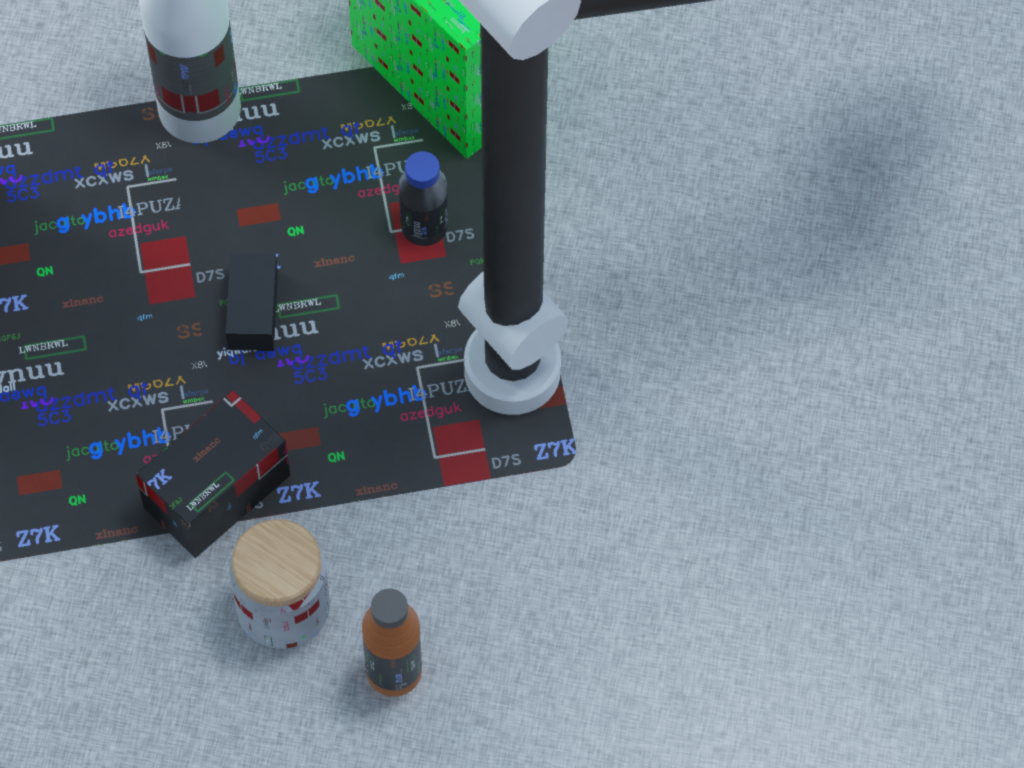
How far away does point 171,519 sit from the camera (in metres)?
2.801

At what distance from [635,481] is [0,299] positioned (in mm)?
593

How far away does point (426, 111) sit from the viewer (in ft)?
9.879

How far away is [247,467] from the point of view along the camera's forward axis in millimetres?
2790

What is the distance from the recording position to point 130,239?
2969mm

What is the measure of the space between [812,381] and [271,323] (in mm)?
482

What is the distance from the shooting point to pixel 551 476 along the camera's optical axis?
2.872 metres

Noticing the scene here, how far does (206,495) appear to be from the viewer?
2779mm

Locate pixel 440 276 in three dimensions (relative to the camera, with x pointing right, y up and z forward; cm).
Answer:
(-6.4, 9.7, 295.5)

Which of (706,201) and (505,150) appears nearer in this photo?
(505,150)

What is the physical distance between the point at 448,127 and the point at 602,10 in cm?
63.5

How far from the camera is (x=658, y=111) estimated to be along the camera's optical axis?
3.032 meters

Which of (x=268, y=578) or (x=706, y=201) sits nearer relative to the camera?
(x=268, y=578)

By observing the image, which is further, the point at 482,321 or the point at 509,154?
the point at 482,321

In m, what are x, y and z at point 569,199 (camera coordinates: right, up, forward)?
(0.052, 0.168, 2.991)

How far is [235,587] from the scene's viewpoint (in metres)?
2.729

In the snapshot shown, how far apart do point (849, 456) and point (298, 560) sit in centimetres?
50.7
